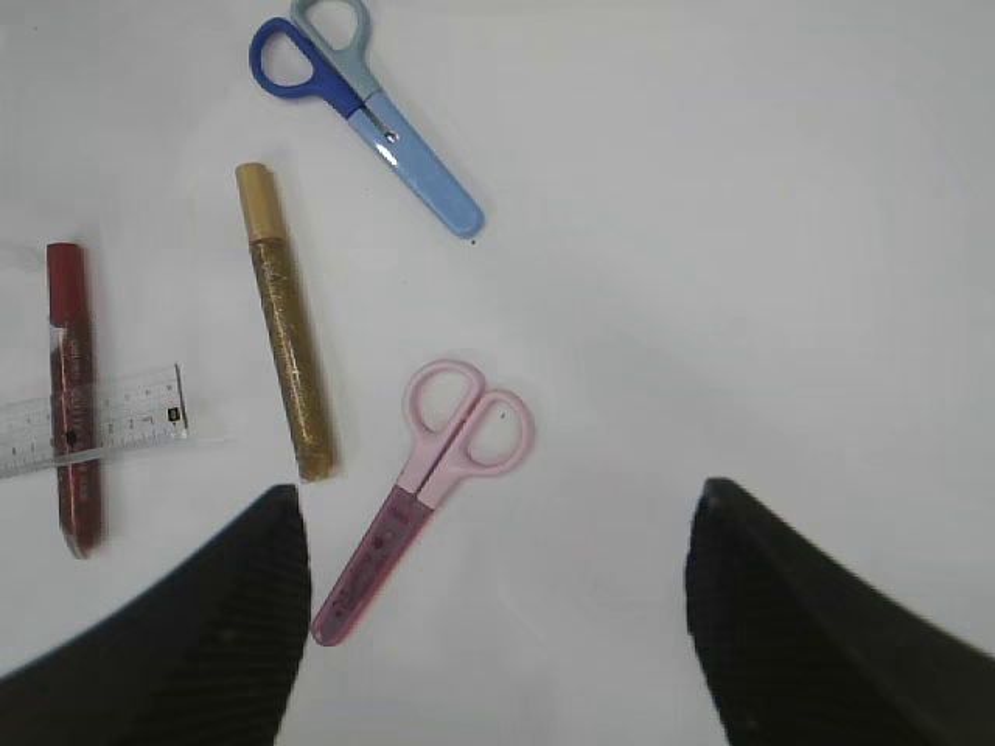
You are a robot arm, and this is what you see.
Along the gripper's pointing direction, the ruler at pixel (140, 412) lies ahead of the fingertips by 16.5 cm.
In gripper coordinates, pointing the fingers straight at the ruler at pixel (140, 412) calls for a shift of 13.4 cm to the left and 7.5 cm down.
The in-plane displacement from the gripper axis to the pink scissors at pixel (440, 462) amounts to 1.8 cm to the left and 9.2 cm down.
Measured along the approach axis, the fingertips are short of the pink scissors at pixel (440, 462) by 15.2 cm.
